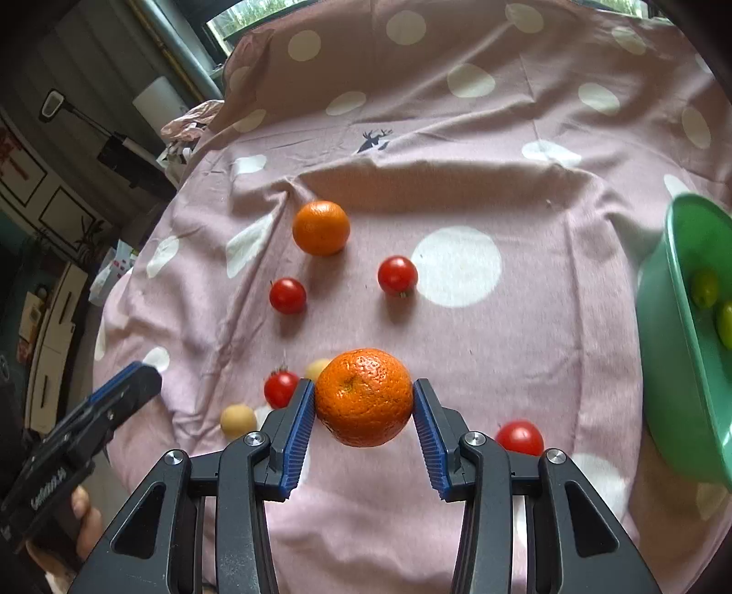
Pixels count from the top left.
Work out how far point 465,446 is from the camera's viewpoint.
A) 163 mm B) 347 mm C) 76 mm
=> C
Need depth of the dotted cloth at 526,347 from the camera.
A) 155 mm B) 251 mm
=> A
Point 502,342 is it farther from camera than point 229,136?
A) No B) Yes
=> A
Give me the depth of point 515,371.
A) 228 mm B) 340 mm C) 152 mm D) 102 mm
=> C
